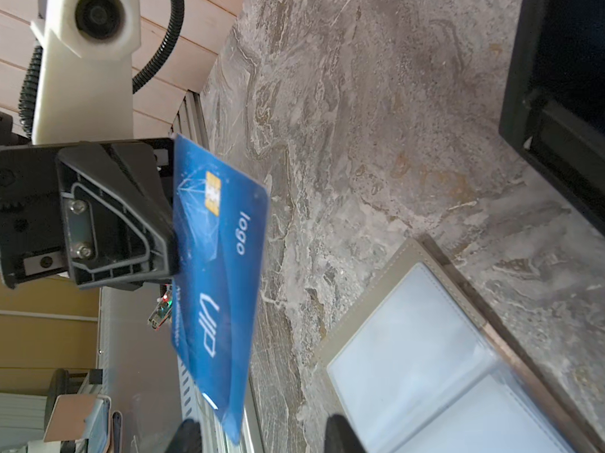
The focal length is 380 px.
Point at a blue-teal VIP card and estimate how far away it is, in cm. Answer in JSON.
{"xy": [219, 202], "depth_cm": 11.0}
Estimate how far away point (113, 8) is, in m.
0.164
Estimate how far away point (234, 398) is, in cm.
11.9
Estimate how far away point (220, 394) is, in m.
0.127
